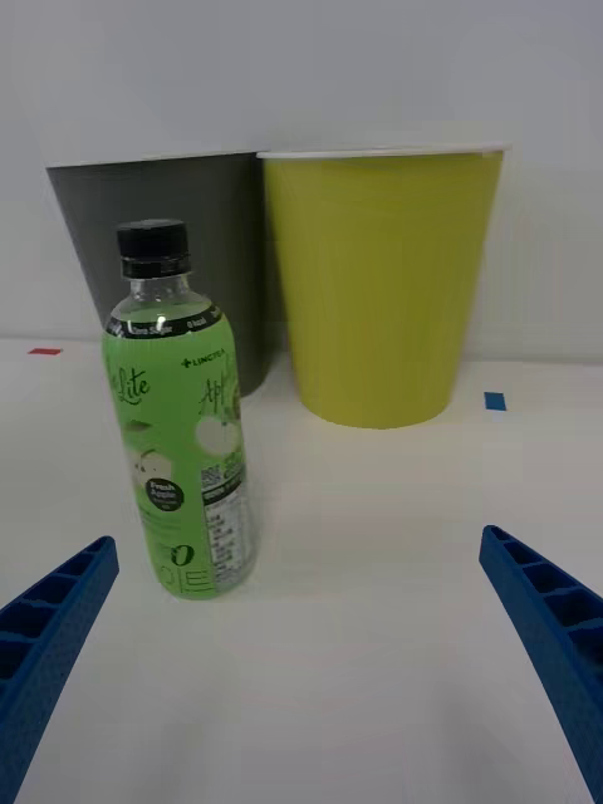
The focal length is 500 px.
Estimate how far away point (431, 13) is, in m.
0.444
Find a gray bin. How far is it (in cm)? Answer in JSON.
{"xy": [222, 210], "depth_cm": 40.4}
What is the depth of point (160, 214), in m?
0.385
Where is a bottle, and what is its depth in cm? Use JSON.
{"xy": [170, 367], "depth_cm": 21.8}
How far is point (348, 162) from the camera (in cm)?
33.0
